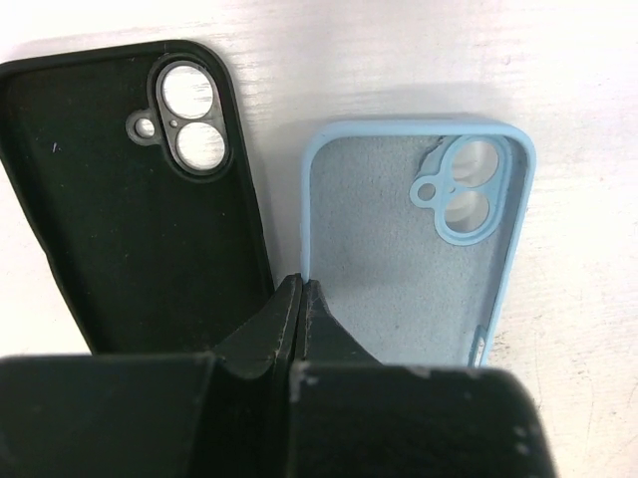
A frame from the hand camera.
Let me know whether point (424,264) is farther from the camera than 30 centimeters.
nope
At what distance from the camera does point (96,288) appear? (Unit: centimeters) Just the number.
15.3
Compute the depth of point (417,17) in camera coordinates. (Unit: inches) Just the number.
4.9
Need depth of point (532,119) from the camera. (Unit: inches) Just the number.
5.6
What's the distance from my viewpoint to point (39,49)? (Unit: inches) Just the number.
4.8
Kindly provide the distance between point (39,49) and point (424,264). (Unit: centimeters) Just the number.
15.3
